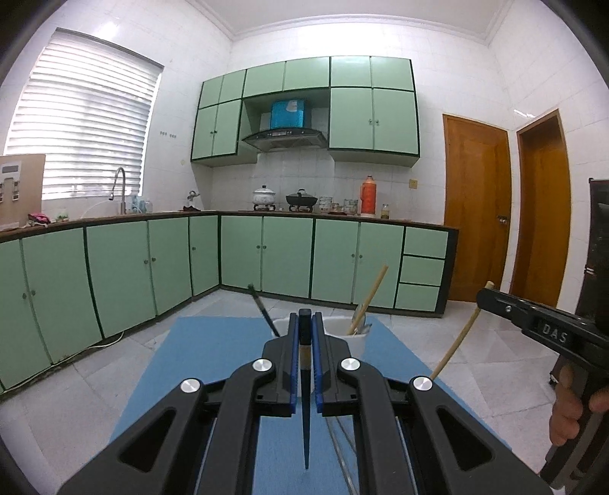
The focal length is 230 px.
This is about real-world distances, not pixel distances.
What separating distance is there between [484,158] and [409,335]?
6.729 ft

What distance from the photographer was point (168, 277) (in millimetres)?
1552

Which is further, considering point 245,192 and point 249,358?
point 245,192

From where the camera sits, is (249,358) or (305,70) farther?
(305,70)

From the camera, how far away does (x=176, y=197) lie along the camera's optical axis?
2.15 meters

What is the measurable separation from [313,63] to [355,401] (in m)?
2.54

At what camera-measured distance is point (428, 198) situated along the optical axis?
2066 millimetres

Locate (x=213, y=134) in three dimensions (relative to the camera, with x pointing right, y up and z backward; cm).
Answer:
(-97.7, 133.4, -210.1)

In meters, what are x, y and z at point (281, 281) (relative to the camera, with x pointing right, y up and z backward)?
(-0.212, -0.199, -2.081)

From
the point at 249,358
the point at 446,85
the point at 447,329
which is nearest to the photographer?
the point at 249,358

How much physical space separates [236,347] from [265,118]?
265.3cm

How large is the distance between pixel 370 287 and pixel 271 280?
2.861 feet

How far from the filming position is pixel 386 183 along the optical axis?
2.16 meters

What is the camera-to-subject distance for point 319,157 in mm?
2294

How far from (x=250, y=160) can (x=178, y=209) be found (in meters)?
0.96

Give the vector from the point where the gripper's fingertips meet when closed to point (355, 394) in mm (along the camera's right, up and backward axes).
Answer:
(17, -11, 63)

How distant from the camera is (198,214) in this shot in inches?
72.52

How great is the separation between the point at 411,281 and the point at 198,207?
7.771ft

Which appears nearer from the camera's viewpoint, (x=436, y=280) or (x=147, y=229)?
(x=147, y=229)

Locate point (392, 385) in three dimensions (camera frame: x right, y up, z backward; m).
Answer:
(0.032, -0.046, -0.071)

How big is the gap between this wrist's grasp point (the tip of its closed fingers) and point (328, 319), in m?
0.27

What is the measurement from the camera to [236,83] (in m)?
1.91

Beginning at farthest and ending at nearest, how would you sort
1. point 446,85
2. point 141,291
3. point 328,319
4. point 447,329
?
point 446,85 > point 447,329 > point 141,291 > point 328,319

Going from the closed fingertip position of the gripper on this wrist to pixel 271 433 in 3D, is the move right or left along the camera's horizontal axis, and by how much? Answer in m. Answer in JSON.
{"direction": "left", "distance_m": 0.047}

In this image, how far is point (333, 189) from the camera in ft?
7.60

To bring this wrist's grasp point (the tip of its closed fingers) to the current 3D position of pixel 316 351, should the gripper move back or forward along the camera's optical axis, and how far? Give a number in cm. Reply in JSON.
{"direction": "back", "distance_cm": 4.3}

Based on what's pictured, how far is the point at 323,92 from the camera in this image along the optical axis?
1.79 m
